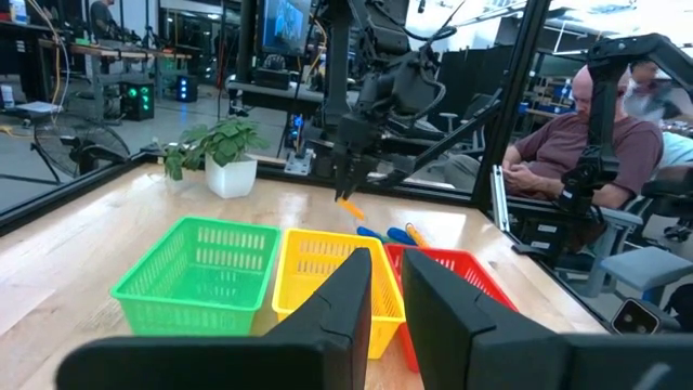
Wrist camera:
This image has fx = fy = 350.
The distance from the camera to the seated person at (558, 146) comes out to 1.3 m.
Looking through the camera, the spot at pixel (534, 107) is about 3.6 m away.
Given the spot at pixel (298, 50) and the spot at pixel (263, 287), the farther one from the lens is the spot at pixel (298, 50).
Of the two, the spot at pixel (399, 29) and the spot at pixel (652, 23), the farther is the spot at pixel (652, 23).
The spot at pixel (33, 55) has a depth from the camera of 3.2 m.
